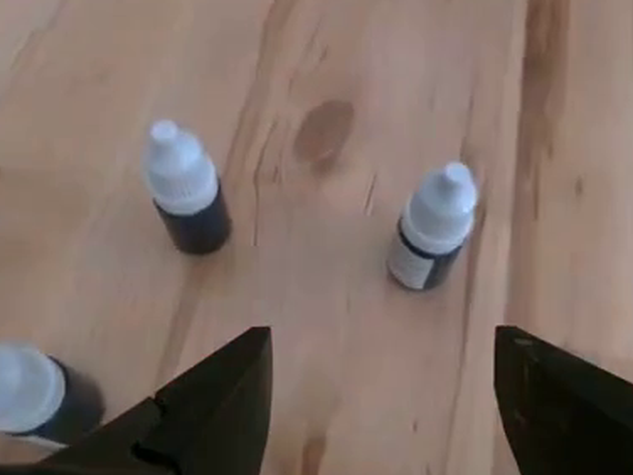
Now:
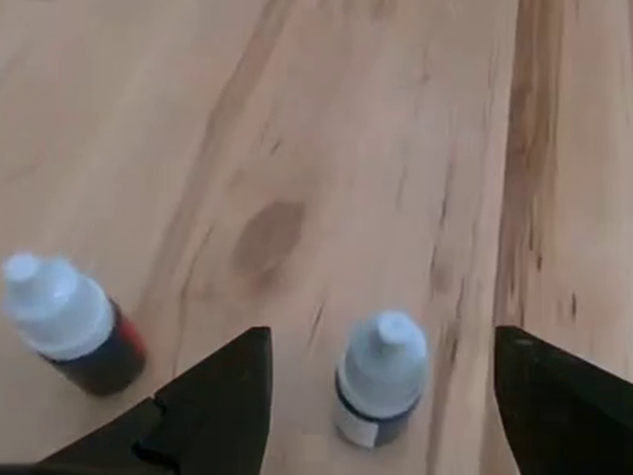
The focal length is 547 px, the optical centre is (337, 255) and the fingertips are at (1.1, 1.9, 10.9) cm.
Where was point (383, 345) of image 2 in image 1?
[447, 184]
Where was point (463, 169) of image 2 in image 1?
[486, 74]
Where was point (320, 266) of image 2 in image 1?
[369, 153]
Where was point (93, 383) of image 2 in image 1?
[195, 241]
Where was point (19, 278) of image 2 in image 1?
[161, 139]
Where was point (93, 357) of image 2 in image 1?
[200, 218]
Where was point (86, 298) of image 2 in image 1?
[203, 164]
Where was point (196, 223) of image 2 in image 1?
[261, 118]
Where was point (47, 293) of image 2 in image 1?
[179, 155]
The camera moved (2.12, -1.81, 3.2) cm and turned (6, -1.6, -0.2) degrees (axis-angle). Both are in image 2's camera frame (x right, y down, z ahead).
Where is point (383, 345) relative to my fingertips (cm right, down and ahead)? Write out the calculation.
In image 1: (447, 184)
Lens distortion: small
Without the rotation = (447, 184) rotated by (-6, 1.6, 0.2) degrees = (462, 242)
Shift in y = 242 - 345 = -103 px
Pixels from centre = 242 - 255 = -13 px
Depth = (focal length * move down - pixels from centre * move ahead) / shift = (547 * (-1.81) - (-13) * 3.2) / (-103) = (-990.07 - (-41.6)) / (-103) = -948.47 / (-103) = 9.2 cm
Right of the camera = (x - centre x) * depth / focal length = (383 - 337) * 9.2 / 547 = 0.8 cm
Down from the camera = (y - centre y) * depth / focal length = (345 - 255) * 9.2 / 547 = 1.5 cm
Offset = (right, down, depth) - fingertips = (0.8, 1.5, 9.2) - (1.1, 1.9, 10.9) = (-0.3, -0.4, -1.7) cm
Would the fingertips close on that exact spot? yes
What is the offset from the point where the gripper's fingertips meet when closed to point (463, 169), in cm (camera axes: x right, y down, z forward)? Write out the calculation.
In image 1: (486, 74)
Lens distortion: small
Without the rotation = (486, 74) rotated by (-6, 1.6, 0.2) degrees = (499, 135)
Shift in x = 499 - 463 = 36 px
Pixels from centre = 499 - 337 = 162 px
Depth = (focal length * move right - pixels from centre * move ahead) / shift = (547 * 2.12 - 162 * 3.2) / 36 = (1159.64 - 518.4) / 36 = 641.24 / 36 = 17.8 cm
Right of the camera = (x - centre x) * depth / focal length = (463 - 337) * 17.8 / 547 = 4.1 cm
Down from the camera = (y - centre y) * depth / focal length = (169 - 255) * 17.8 / 547 = -2.8 cm
Offset = (right, down, depth) - fingertips = (4.1, -2.8, 17.8) - (1.1, 1.9, 10.9) = (3.0, -4.7, 6.9) cm
Would the fingertips close on that exact spot? no
